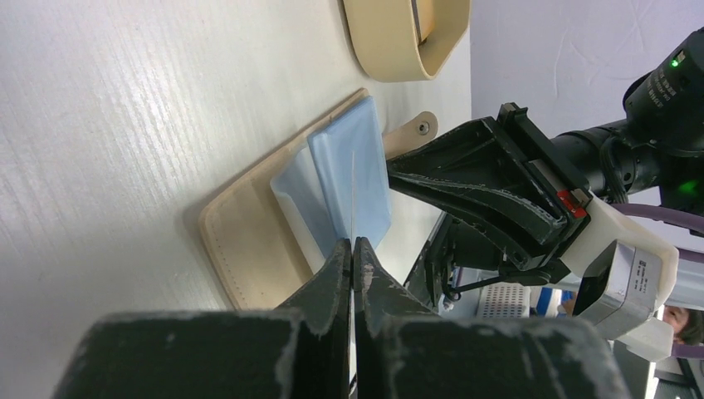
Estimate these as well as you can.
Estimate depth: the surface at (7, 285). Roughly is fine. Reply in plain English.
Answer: The distance between the lens and the surface at (7, 285) is 3 inches.
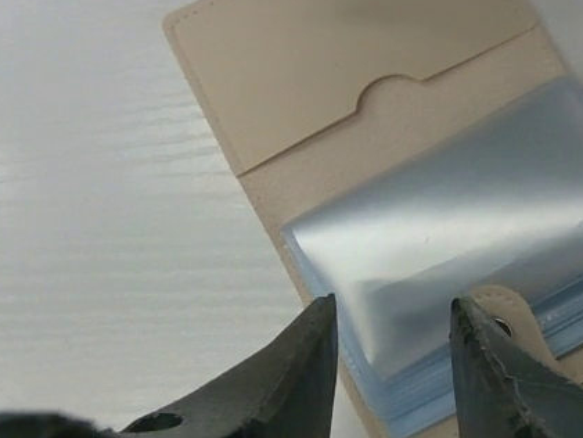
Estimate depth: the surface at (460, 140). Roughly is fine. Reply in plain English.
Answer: The distance between the lens and the surface at (460, 140) is 7 inches.
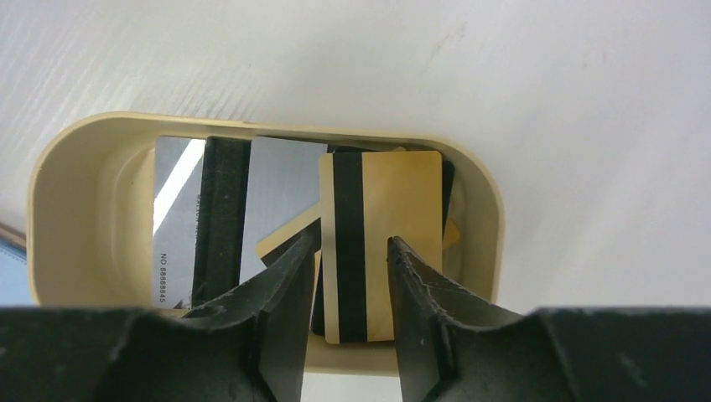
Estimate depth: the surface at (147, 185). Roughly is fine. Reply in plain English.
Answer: The distance between the lens and the surface at (147, 185) is 7 inches.
